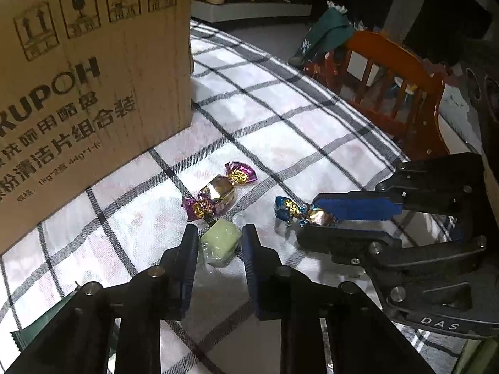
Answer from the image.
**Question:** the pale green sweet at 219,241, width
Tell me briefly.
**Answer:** 0.027 metres or so.

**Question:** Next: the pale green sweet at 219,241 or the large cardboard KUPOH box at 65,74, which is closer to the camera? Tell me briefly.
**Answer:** Going with the large cardboard KUPOH box.

